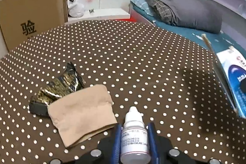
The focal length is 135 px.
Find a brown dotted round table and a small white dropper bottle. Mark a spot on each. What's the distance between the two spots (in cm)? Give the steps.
Brown dotted round table: pixel (132, 70), depth ≈ 19.2 cm
Small white dropper bottle: pixel (135, 144), depth ≈ 9.8 cm
Offset across the image ≈ 7.3 cm
Depth offset = 19.2 - 9.8 = 9.4 cm
Straight-line distance = √(offset across the image² + depth offset²) = √(7.3² + 9.4²) = 11.9 cm
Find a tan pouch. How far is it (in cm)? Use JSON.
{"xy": [82, 111], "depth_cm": 12.0}
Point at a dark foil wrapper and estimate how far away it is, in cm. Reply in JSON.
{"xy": [60, 87], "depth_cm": 13.4}
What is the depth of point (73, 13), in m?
1.05
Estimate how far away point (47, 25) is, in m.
0.67
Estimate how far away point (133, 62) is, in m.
0.20
